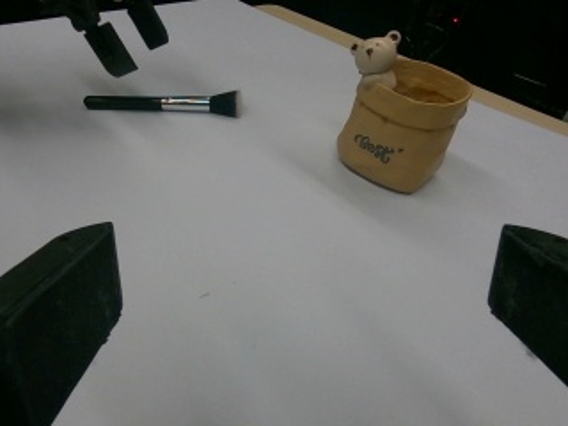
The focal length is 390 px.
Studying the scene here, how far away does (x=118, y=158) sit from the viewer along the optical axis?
1.006 feet

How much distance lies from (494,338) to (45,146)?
1.153 ft

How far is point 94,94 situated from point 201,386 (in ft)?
1.06

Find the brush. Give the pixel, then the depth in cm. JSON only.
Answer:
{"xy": [162, 103], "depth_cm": 36.3}

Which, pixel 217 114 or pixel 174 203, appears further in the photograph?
pixel 217 114

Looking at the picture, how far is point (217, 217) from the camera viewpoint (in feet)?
0.88

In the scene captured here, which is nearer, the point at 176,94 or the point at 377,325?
the point at 377,325

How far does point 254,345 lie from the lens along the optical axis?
7.86 inches

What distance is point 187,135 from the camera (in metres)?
0.34

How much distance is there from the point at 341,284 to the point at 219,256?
0.08 m

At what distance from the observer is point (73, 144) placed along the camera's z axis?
31.7 cm

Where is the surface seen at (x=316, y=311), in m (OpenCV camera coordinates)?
(0.018, 0.055, 0.218)

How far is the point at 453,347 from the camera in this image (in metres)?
0.21

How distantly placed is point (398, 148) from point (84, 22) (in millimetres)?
248

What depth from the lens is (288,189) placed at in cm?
29.7

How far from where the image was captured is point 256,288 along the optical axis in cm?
22.6

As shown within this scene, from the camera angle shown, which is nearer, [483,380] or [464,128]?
[483,380]

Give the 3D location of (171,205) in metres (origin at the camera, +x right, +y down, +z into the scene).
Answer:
(-0.080, -0.006, 0.272)
